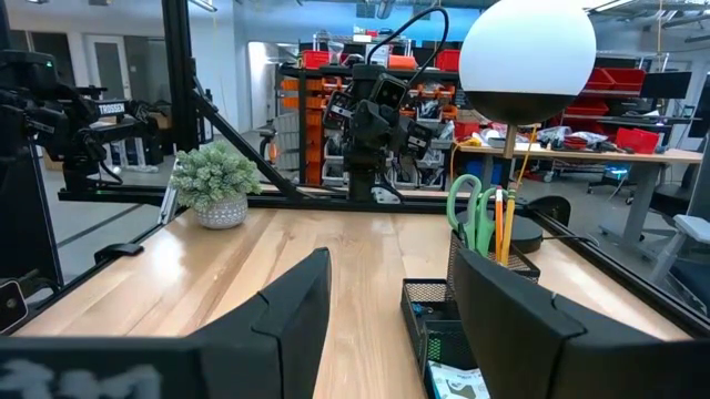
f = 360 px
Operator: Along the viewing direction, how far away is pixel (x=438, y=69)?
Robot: Somewhere near 2.270 metres.
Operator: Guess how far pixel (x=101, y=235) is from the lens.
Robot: I'd estimate 2.675 metres.
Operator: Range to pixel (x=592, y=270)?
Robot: 0.539 metres.
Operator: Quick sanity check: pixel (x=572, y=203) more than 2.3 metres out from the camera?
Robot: yes
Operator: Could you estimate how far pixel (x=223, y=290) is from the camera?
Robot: The depth is 0.454 metres.
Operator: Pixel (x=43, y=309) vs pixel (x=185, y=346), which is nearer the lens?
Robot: Looks like pixel (x=185, y=346).
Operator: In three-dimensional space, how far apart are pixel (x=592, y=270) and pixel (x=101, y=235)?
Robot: Around 3.124 metres.
